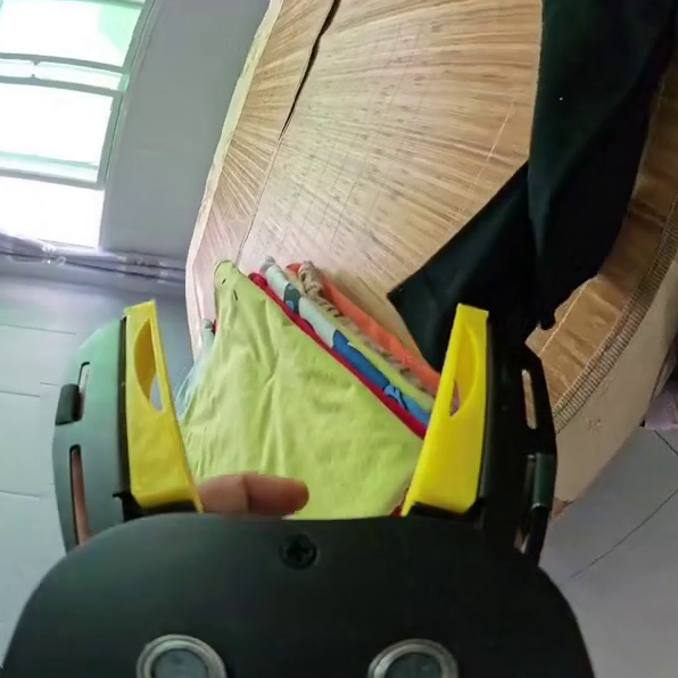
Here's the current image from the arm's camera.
Operator: Estimate the distance between the camera and the spot at (451,118).
Robot: 35.6 centimeters.
Operator: For this image, determine the depth of the spot at (510,44).
Robot: 25.8 centimeters.
Operator: please estimate depth for the spot at (518,106)
Robot: 27.2 centimeters.
Operator: Depth check: which is nearer the camera, the spot at (527,104) or the spot at (79,325)?
Robot: The spot at (527,104).
Operator: Kindly provide the distance between the spot at (477,36) and the spot at (527,104).
Robot: 15.6 centimeters.
Operator: For the log: distance between the spot at (510,44) and the spot at (518,106)?
Robot: 10.0 centimeters.
Operator: distance camera the spot at (477,36)
Robot: 29.3 centimeters.
